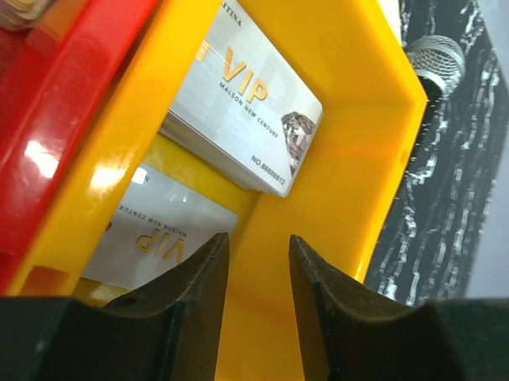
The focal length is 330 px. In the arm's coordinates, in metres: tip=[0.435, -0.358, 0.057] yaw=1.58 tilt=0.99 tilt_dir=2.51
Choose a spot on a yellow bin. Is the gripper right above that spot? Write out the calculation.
Yellow bin: pixel (340, 45)
Spot straight below the gripper: (216, 231)
Gap right in the picture ≈ 0.028 m
Gap up in the picture ≈ 0.088 m
Picture right, in the arm's axes = (cos(yaw), sin(yaw)) = (cos(1.58), sin(1.58)) = (-0.009, 1.000)
Picture up, in the arm's axes = (-sin(yaw), cos(yaw)) = (-1.000, -0.009)
Move = gap right * picture right + gap up * picture up = 0.028 * (-0.009, 1.000) + 0.088 * (-1.000, -0.009) = (-0.088, 0.027) m
New position = tip + move = (0.435, -0.358) + (-0.088, 0.027) = (0.347, -0.331) m
Distance to move = sqrt((-0.088)^2 + 0.027^2) = 0.092 m
Lined up (within 0.02 m)? 0.092 >= 0.02, so no
